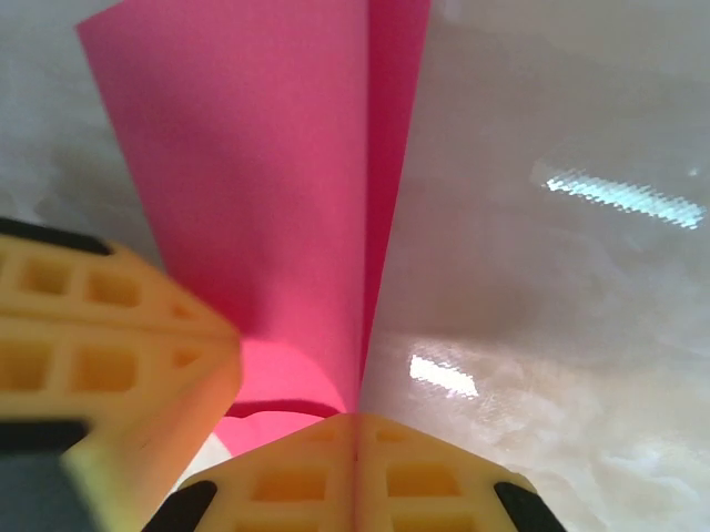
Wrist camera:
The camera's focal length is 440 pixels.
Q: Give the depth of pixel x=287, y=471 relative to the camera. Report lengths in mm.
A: 70 millimetres
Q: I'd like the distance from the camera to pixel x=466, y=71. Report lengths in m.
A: 0.085 metres
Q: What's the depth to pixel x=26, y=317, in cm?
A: 7.2 centimetres
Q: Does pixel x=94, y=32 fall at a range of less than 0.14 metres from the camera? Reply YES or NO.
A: YES
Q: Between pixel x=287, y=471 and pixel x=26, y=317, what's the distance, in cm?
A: 5.0 centimetres
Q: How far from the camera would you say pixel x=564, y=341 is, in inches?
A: 4.0 inches
